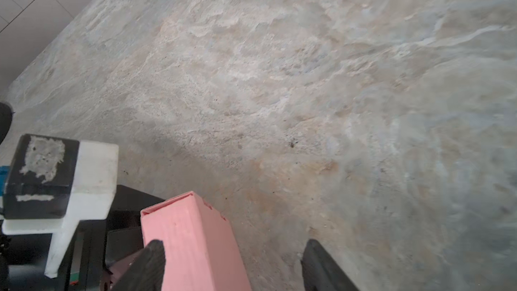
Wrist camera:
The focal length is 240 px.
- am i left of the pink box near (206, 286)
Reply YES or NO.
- NO
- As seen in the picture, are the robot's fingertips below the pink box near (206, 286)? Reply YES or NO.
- NO
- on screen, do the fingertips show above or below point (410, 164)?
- below
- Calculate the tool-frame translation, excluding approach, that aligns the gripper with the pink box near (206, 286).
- left: 0.4 inches / down: 2.3 inches
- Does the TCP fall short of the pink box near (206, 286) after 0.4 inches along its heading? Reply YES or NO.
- YES
